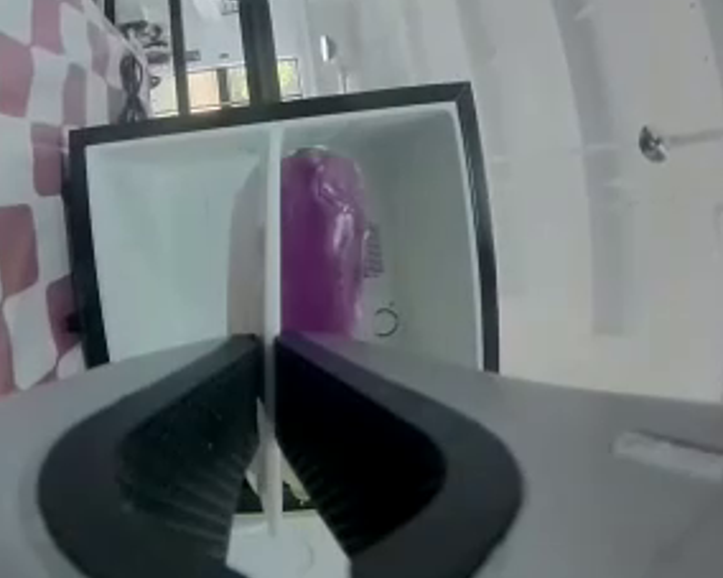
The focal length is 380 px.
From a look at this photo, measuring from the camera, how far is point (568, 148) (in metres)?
3.45

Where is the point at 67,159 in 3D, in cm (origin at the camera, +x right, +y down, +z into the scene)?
(-35.8, -14.0, 36.3)

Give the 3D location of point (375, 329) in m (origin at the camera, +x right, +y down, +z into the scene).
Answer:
(0.024, 0.069, 0.693)

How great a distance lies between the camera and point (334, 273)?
0.485 ft

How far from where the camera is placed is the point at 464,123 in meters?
0.42

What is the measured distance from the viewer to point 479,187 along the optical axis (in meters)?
0.45

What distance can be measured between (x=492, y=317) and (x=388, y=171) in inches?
10.93

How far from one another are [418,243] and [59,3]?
1.967 feet

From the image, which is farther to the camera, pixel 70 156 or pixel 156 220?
pixel 156 220

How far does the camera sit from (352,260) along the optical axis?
0.495ft

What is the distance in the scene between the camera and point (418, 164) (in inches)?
19.71

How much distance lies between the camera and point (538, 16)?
3140mm

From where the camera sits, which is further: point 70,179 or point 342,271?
point 70,179

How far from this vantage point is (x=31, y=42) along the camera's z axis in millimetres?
255

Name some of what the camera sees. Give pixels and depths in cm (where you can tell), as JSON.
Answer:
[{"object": "plate", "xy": [266, 268]}, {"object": "eggplant", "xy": [327, 248], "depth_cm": 14.4}]

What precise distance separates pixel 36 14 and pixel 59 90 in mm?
101

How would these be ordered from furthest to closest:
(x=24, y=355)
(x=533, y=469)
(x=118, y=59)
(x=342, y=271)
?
1. (x=118, y=59)
2. (x=24, y=355)
3. (x=342, y=271)
4. (x=533, y=469)

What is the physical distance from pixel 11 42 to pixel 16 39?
0.01m
